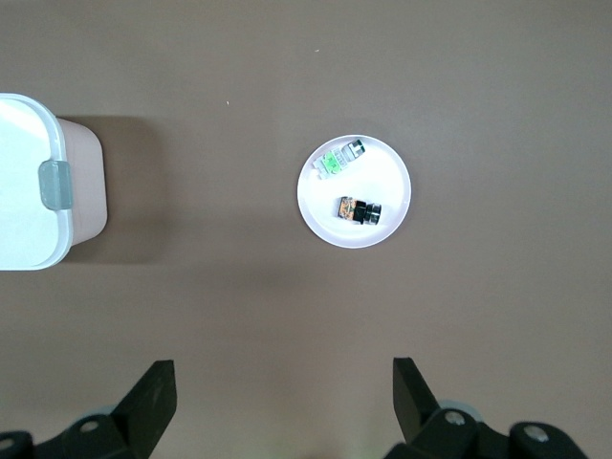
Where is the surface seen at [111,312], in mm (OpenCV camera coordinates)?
(-366, 151, 685)

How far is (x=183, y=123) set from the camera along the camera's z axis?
620 millimetres

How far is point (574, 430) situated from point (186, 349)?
2.368ft

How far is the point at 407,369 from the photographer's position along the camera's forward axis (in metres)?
0.134

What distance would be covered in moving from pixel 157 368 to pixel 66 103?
66.0cm

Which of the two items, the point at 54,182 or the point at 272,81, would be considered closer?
the point at 54,182

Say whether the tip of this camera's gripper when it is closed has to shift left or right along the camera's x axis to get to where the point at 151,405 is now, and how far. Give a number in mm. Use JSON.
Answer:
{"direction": "left", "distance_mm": 43}

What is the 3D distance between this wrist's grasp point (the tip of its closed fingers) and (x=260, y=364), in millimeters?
556

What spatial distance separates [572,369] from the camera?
2.120ft

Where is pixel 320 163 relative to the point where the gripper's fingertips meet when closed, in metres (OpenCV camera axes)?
(0.031, -0.168, 0.429)

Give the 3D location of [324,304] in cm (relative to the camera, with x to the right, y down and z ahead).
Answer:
(2.9, 13.0, 65.6)

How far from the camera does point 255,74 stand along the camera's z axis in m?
0.600

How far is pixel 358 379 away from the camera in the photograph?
675mm

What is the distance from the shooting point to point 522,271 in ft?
2.046

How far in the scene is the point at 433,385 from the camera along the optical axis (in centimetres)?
66.7

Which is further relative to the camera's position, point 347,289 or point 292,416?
point 292,416

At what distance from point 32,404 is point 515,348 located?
0.928 m

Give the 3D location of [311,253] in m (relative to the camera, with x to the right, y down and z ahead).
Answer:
(0.005, 0.040, 0.642)

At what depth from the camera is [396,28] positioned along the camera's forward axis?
57.5cm

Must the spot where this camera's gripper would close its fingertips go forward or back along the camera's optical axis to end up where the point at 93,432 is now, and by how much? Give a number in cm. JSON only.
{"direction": "back", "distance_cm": 6.3}

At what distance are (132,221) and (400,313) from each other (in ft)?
1.640

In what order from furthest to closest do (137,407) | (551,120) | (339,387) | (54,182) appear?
(339,387) → (551,120) → (54,182) → (137,407)

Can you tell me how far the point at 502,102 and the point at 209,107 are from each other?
1.551 ft

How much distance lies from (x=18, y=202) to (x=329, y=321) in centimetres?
50.2

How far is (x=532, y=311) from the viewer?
0.634 meters

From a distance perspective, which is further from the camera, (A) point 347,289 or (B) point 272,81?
(A) point 347,289

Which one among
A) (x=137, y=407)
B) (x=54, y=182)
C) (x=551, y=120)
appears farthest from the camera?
(x=551, y=120)
